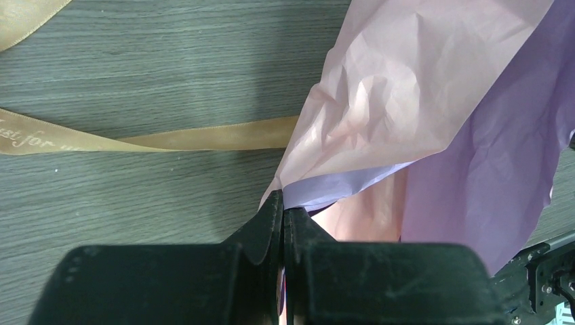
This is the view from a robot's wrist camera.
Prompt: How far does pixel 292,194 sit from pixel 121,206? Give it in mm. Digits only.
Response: 136

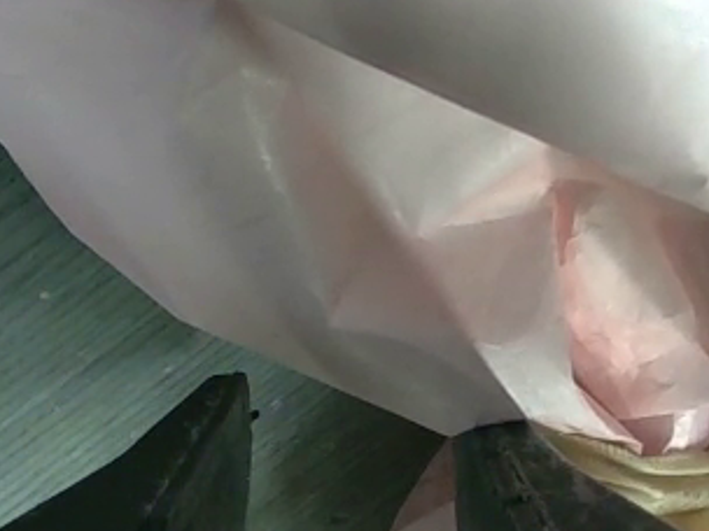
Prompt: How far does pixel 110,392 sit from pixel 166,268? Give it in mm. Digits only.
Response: 55

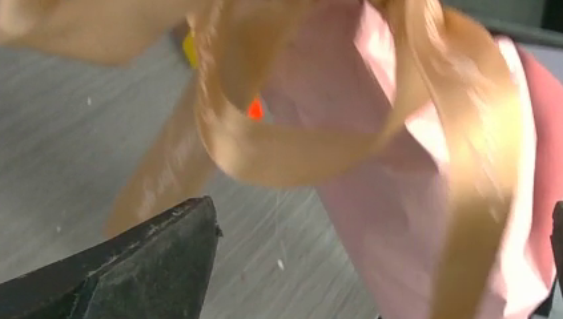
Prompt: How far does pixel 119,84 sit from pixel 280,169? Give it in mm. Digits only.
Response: 358

